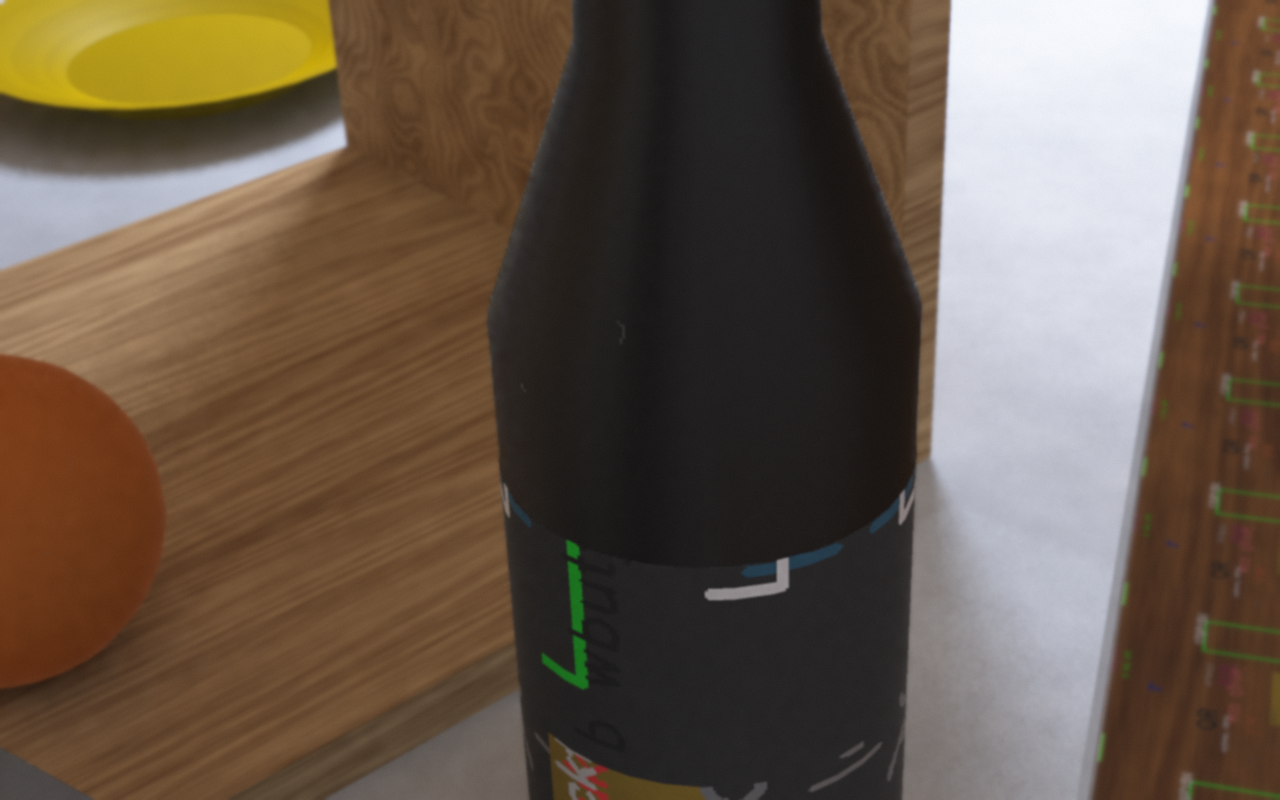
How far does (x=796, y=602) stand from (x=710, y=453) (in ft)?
0.092

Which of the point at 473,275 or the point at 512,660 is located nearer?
the point at 512,660

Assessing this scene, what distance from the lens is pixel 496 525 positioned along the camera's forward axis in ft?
1.474

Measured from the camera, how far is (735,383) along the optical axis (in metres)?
0.249

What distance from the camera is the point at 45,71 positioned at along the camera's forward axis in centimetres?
70.9

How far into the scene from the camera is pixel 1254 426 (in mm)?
1606

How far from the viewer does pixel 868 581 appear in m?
0.274

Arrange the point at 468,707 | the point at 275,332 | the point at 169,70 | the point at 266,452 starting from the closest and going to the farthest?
the point at 468,707 → the point at 266,452 → the point at 275,332 → the point at 169,70

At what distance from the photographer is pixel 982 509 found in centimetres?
47.1

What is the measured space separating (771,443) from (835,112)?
0.043m

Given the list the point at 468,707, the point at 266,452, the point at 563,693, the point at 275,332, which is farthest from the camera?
the point at 275,332

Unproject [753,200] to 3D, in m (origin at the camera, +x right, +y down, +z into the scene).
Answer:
(0.014, -0.025, 0.245)

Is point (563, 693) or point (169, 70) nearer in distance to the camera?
point (563, 693)

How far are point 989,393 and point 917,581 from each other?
0.084 meters

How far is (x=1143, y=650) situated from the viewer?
1371 millimetres

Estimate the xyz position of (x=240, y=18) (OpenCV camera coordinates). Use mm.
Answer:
(-152, -145, 757)

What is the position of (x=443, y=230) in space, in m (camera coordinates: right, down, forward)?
(-0.057, -0.049, 0.577)

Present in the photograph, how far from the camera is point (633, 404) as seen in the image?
0.824ft

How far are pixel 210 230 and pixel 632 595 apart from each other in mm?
348

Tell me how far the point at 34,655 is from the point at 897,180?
20.8 cm

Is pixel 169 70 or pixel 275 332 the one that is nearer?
pixel 275 332

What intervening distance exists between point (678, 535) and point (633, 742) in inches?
1.48

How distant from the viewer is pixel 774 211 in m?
0.246
